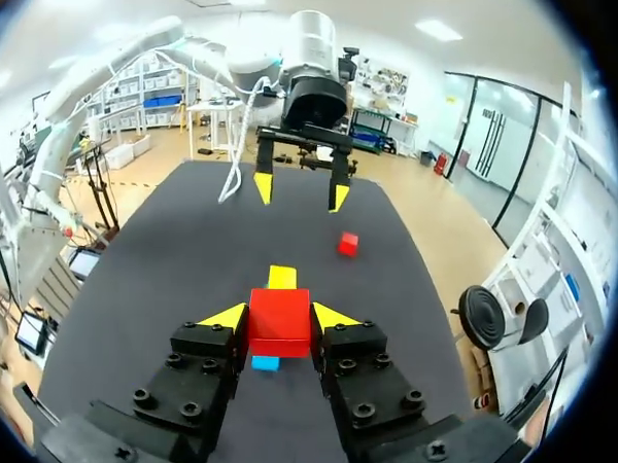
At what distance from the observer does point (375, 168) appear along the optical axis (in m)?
3.12

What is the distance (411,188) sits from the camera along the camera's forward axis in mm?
2791

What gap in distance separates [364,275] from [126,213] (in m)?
2.01

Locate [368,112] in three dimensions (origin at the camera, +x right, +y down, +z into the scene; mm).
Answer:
(1155, -2194, 3526)

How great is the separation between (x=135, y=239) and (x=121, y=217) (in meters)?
1.64

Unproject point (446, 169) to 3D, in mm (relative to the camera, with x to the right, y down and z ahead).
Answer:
(2917, -1266, 3774)

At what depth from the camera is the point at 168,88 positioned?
3.04 m

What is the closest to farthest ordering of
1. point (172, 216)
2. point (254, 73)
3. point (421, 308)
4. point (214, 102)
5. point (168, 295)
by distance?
point (168, 295) < point (254, 73) < point (421, 308) < point (172, 216) < point (214, 102)

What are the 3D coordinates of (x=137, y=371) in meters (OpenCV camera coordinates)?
(-0.211, 0.185, 0.167)

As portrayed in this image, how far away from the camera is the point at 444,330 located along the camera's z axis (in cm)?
30.8

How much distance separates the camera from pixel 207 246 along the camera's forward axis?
36.9cm

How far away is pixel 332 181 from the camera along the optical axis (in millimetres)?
289

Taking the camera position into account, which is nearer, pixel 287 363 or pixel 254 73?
pixel 287 363

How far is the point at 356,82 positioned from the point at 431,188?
2463 mm

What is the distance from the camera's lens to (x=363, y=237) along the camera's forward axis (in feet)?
1.56

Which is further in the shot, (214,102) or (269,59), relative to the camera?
(214,102)

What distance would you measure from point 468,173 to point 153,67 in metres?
6.57

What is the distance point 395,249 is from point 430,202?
261.3cm

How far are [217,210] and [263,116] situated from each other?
386.5cm

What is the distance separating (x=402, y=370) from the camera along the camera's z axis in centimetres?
24.9

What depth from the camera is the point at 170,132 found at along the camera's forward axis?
3.25m

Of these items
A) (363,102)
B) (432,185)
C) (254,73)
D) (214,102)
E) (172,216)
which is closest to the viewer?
(254,73)

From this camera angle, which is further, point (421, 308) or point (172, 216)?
point (172, 216)
